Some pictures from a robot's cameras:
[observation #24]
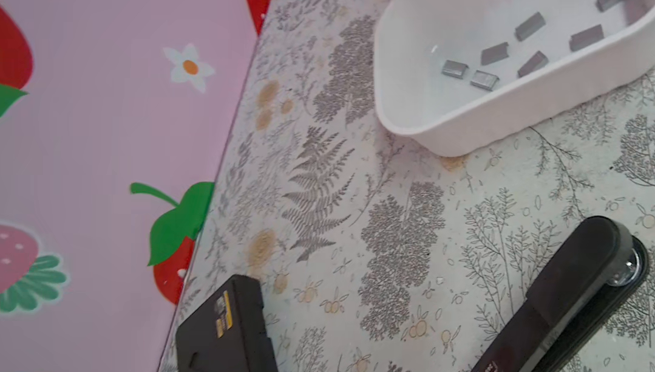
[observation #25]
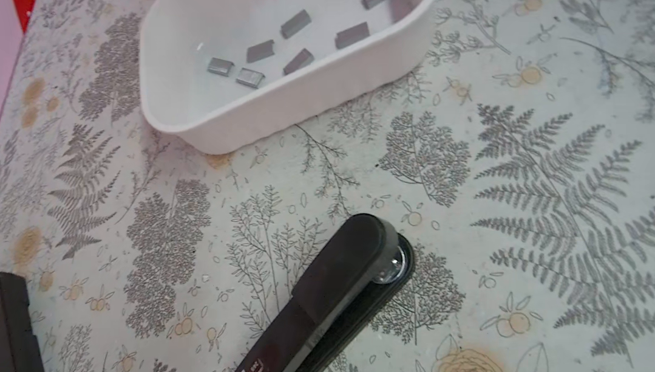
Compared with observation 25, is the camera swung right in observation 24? no
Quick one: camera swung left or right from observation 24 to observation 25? right
